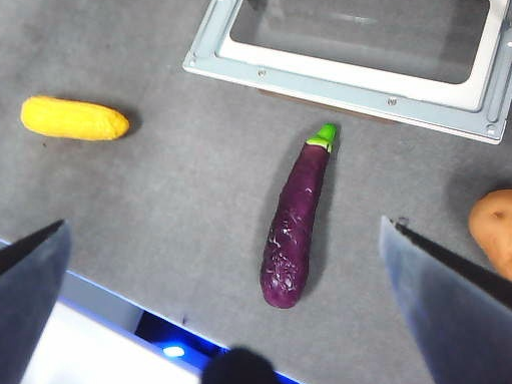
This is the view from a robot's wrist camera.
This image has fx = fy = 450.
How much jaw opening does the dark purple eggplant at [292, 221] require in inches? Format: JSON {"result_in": 1.3}
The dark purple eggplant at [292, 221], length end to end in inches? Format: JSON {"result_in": 6.1}
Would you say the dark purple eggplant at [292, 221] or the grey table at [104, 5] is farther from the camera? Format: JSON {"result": "grey table"}
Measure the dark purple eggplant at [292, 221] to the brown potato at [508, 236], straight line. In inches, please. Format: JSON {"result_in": 6.3}
